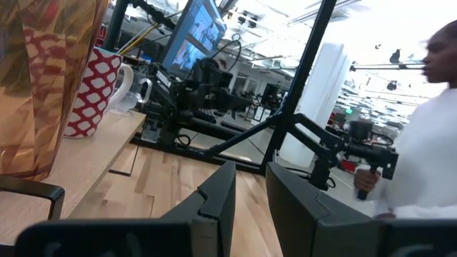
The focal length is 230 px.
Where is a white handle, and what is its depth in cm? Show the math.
Location: (116, 100)
Edge pixels: (115, 106), (129, 66)
Span in the image = √((129 − 115)² + (106 − 66)²) = 42 px
Physical span ≈ 6.1 cm
Distance from the camera = focal length × physical span / span in the image = 230 × 6.1 / 42 = 33.4 cm
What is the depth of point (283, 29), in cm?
457.5
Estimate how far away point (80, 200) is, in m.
0.176
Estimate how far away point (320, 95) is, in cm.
390.9
